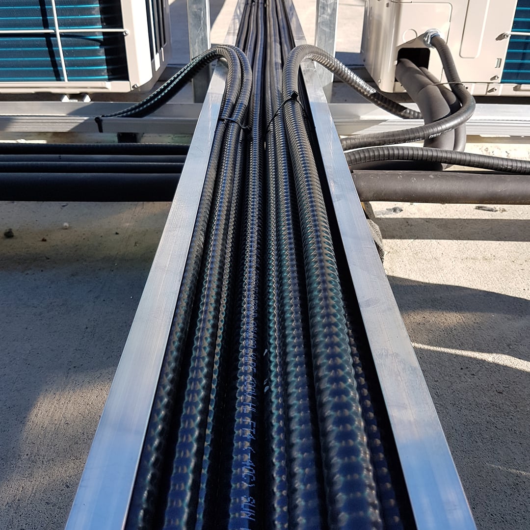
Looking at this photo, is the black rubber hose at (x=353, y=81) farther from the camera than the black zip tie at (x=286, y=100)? yep
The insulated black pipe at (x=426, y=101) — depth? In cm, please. 131.6 centimeters
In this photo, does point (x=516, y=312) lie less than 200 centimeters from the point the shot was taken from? yep
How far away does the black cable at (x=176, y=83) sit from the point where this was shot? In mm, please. 1380 millimeters
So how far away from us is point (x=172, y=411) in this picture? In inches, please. 28.8 inches
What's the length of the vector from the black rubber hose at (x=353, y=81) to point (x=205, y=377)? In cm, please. 78.5 centimeters
